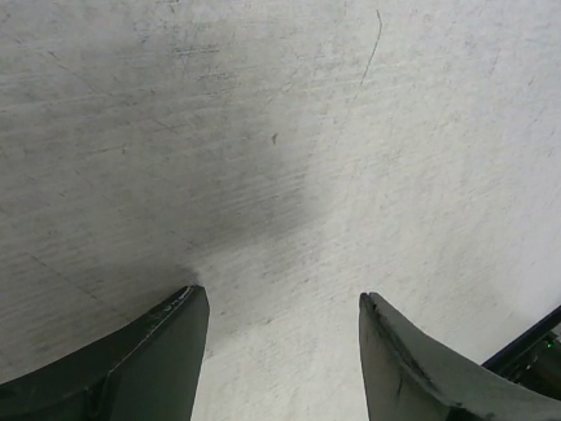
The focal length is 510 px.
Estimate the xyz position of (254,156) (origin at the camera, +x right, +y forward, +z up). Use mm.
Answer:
(-7, 137, 14)

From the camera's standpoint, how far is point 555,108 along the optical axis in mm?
240

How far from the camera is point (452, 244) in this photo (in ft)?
0.820

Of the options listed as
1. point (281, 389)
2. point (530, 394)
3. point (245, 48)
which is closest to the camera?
point (530, 394)

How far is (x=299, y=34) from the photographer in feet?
0.412

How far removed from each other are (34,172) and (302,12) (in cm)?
7.0

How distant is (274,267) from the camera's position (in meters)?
0.169

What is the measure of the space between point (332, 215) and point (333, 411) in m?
0.145

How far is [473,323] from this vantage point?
1.134ft

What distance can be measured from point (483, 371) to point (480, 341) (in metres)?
0.329

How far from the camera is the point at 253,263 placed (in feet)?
0.527

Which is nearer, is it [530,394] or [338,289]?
[530,394]

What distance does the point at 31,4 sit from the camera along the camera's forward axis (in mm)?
88

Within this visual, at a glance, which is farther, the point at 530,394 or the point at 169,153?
the point at 169,153

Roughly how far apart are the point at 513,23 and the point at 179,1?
0.131 meters

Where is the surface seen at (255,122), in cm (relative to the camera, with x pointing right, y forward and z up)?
(-0.6, 13.1, 2.2)

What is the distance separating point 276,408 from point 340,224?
100mm

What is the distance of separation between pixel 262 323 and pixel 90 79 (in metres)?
0.109

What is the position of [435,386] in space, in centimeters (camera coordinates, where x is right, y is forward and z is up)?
(2.4, 7.7, -2.7)

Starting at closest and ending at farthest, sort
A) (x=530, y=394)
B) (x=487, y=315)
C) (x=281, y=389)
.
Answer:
(x=530, y=394) < (x=281, y=389) < (x=487, y=315)

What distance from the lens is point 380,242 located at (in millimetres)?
204

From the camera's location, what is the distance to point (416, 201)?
0.205 meters

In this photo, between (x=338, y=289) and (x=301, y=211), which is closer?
(x=301, y=211)
